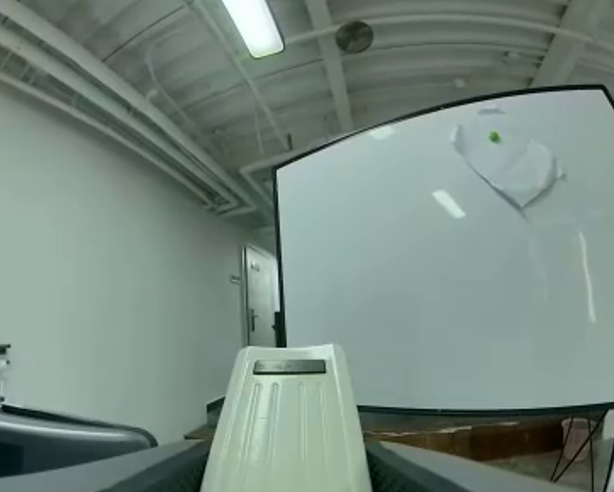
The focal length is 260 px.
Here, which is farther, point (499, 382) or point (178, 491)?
point (499, 382)

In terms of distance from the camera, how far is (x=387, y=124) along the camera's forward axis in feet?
2.839

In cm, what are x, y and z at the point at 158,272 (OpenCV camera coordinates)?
(-131.0, 18.3, 206.7)

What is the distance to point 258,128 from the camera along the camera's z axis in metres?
2.330

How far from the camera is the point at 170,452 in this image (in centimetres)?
6.1

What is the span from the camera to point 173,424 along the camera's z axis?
1691 mm

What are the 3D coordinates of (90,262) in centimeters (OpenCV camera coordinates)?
(-151.6, 3.0, 148.4)

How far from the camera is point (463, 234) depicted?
66.2 centimetres

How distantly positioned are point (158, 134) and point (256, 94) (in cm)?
84.2

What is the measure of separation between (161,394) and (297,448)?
2344mm

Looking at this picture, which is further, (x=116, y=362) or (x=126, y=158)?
(x=126, y=158)

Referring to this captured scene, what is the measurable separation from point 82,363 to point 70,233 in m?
0.895

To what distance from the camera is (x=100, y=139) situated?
5.745 ft

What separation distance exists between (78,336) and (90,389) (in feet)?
1.216

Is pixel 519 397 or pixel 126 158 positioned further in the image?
pixel 126 158

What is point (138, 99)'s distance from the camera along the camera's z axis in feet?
4.904

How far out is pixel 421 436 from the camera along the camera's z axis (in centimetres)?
145.9
